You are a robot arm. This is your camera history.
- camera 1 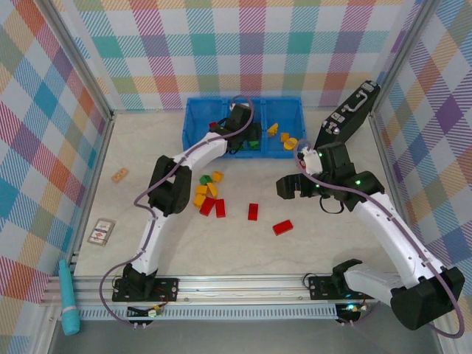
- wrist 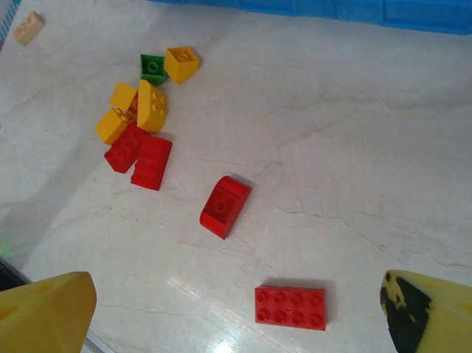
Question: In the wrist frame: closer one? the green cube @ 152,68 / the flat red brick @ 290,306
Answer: the flat red brick

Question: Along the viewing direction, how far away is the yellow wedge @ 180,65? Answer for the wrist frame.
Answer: 0.350 m

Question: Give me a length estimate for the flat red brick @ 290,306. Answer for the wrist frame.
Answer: 0.065 m

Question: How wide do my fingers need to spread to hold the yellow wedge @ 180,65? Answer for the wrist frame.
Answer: 0.043 m

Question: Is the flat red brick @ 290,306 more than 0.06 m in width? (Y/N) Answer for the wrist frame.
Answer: N

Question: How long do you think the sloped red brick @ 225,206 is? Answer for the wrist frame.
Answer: 0.061 m

